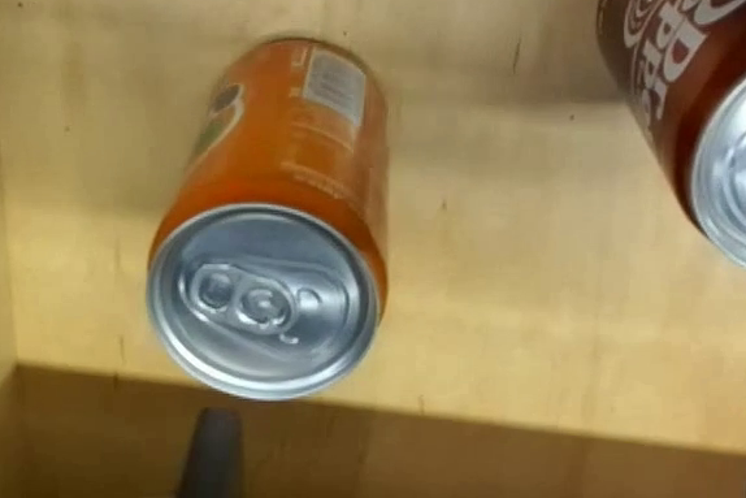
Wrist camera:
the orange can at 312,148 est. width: 5.1 centimetres.
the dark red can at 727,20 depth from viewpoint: 19.5 centimetres.
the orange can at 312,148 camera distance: 22.3 centimetres.
